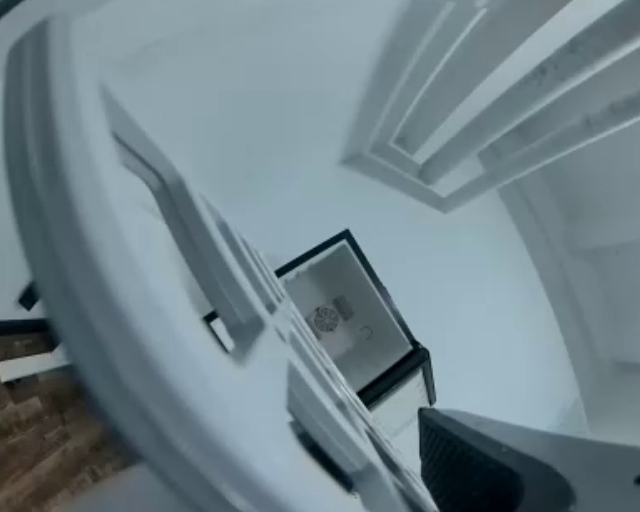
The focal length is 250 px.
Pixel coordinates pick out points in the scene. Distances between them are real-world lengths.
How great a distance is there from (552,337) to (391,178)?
1.681 meters

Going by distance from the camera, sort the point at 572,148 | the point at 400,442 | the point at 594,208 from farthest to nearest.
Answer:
1. the point at 594,208
2. the point at 400,442
3. the point at 572,148

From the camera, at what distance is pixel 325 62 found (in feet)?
2.148

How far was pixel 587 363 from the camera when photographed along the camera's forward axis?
1345mm

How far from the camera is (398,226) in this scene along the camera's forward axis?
51.24 inches

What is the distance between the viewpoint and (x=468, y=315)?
4.114 feet

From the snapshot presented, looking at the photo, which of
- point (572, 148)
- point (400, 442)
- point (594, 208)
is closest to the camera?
point (572, 148)

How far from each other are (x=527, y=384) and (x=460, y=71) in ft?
6.277

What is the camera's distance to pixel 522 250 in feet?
4.639

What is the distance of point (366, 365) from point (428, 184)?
112.6 cm

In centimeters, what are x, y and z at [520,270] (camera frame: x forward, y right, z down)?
(137.4, 135.6, 7.2)

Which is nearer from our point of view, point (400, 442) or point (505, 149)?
point (400, 442)

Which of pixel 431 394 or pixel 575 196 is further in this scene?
pixel 575 196

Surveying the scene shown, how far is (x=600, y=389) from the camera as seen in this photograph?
132.1 centimetres

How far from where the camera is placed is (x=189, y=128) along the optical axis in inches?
25.70

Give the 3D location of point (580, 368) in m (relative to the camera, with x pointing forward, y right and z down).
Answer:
(1.317, 2.225, 0.968)

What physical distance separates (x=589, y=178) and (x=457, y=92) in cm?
143.6

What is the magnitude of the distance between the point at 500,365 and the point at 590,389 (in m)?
1.469

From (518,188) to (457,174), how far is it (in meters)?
0.652

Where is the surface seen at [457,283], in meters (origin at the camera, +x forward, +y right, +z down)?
(1.282, 0.772, 0.150)

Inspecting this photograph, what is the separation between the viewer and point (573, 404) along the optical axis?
122.3 centimetres

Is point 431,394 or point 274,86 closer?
point 274,86

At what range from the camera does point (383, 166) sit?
1.368m
